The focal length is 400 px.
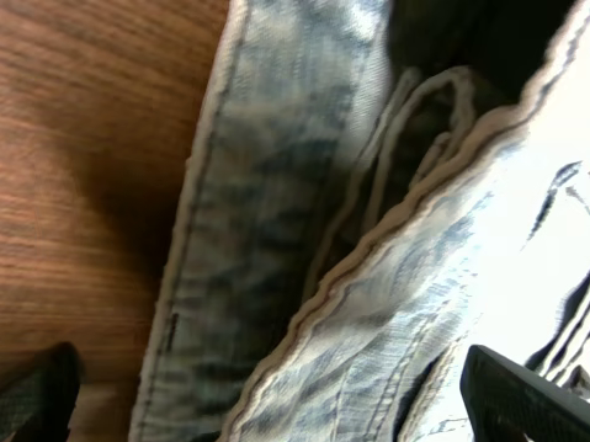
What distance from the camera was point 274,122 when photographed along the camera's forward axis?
0.094 m

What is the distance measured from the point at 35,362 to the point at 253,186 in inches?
2.35

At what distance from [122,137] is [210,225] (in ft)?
0.095

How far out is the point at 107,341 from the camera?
9.8 centimetres

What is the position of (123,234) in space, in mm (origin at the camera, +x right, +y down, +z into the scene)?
(-39, 3, 88)

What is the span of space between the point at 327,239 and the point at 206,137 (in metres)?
0.045

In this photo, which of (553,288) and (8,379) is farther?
(553,288)

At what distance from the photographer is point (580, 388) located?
236mm

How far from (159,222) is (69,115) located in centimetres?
3.0

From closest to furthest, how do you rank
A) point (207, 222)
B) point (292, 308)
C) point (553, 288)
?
point (207, 222) < point (292, 308) < point (553, 288)

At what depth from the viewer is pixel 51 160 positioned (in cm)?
7.4

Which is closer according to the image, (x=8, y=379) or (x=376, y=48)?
(x=8, y=379)

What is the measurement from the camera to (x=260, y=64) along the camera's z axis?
8.8cm

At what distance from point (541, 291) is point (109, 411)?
171 millimetres

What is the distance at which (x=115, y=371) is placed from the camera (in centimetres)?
10.3

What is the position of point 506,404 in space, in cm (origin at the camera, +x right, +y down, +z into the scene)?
(4.1, 3.6, 8.0)

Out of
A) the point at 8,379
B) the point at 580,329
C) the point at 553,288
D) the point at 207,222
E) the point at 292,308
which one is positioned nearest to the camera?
the point at 8,379

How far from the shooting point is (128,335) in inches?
3.94

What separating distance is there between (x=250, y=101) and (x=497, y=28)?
0.068 metres

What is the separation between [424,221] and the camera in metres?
0.093

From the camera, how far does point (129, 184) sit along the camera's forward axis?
8.4 cm

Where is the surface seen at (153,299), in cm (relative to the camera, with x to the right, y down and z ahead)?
(-3.6, 2.0, 9.9)

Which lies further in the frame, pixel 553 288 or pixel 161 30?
pixel 553 288
